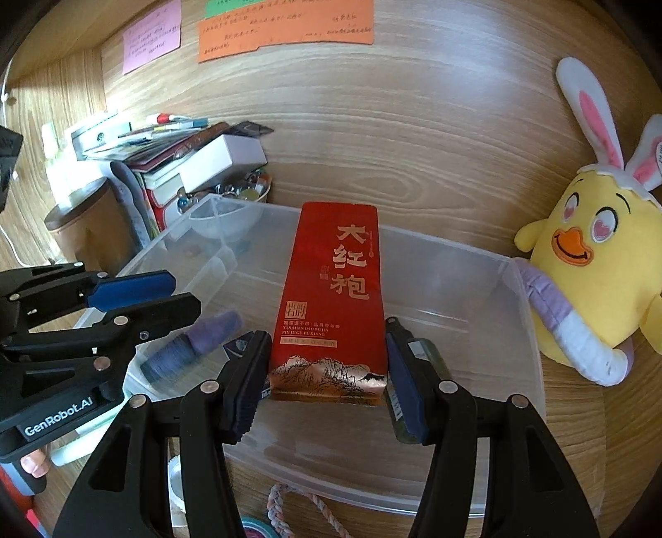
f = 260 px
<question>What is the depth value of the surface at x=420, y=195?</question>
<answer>25.0 cm</answer>
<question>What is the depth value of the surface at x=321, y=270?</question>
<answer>14.7 cm</answer>
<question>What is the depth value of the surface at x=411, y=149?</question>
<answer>22.2 cm</answer>
